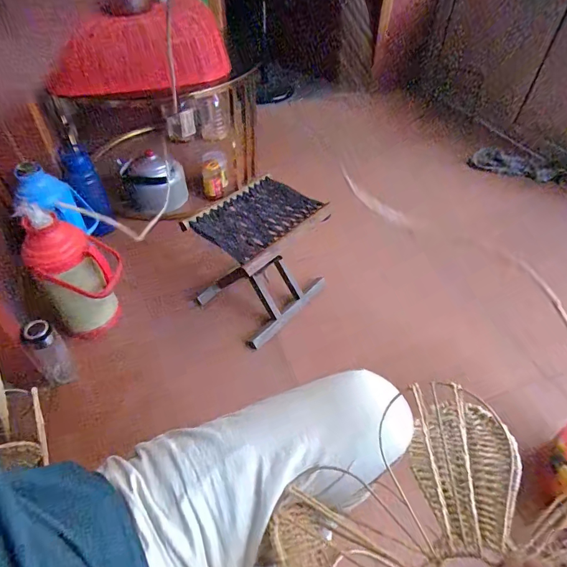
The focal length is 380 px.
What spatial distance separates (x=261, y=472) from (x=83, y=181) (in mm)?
1195

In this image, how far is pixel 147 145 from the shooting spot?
178.6 cm

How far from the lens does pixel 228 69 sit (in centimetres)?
117.4

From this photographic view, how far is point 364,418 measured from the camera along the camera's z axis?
17.79 inches

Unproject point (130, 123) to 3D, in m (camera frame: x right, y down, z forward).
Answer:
(-0.696, -0.728, 1.650)

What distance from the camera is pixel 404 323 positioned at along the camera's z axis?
1074 mm

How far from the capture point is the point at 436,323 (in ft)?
3.420

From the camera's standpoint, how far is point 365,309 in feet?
3.652

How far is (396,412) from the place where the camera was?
1.509ft

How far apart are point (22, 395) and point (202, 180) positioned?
3.111 feet

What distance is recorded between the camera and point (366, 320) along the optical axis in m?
1.112

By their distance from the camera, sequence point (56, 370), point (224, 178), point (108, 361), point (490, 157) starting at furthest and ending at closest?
1. point (490, 157)
2. point (224, 178)
3. point (108, 361)
4. point (56, 370)

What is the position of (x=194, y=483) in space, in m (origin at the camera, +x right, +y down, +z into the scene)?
(-0.095, 0.211, 0.410)

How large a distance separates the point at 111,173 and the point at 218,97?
658 mm

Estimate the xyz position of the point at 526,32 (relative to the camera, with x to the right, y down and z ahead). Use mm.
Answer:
(973, -1013, 1533)

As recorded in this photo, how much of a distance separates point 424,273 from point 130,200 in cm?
105.3

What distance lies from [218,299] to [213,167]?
1.796 ft

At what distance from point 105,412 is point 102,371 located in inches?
4.45

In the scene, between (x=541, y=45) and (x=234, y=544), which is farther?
(x=541, y=45)

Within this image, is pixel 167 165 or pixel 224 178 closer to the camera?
pixel 167 165

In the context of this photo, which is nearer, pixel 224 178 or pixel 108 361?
pixel 108 361

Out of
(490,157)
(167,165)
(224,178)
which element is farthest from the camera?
(490,157)

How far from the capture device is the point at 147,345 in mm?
1122
